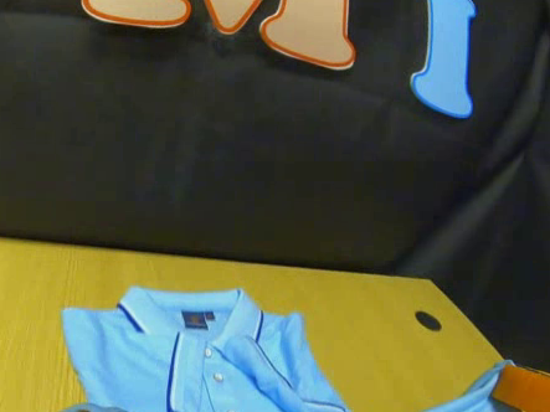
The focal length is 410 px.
From this vantage point, how far off is pixel 216,61, in inches? Number only.

16.7

Pick the farther one: pixel 427,389 or pixel 385,67.

pixel 385,67

Compute the depth difference, pixel 360,392 minus pixel 1,8. Give it in inches. Number only.

3.8

what is distance of pixel 257,279 to the camera
Give it in inches. Number only.

21.3

Q: distance between pixel 427,389 and pixel 1,8, in inches? Number only.

26.8

What's the depth to pixel 387,214, in inches? Number only.

24.7

